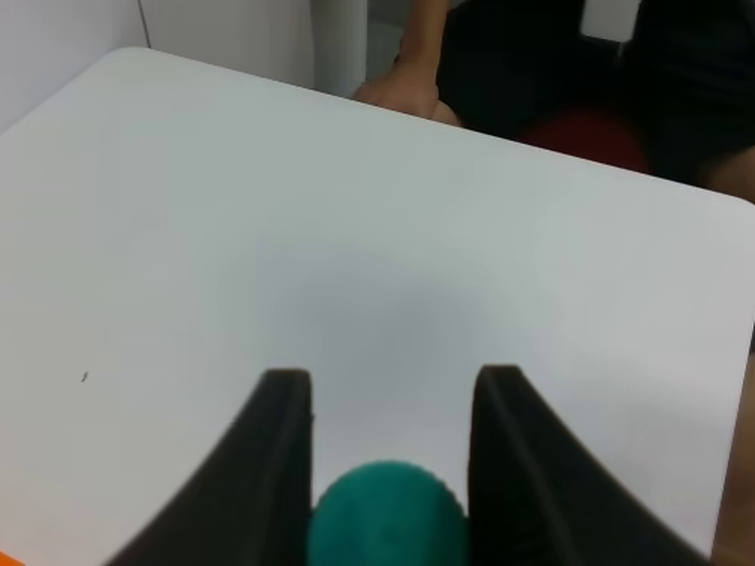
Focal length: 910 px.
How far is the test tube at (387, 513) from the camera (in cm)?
11.5
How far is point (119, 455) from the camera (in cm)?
49.7
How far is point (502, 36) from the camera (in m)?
1.103
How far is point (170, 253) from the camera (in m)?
0.621
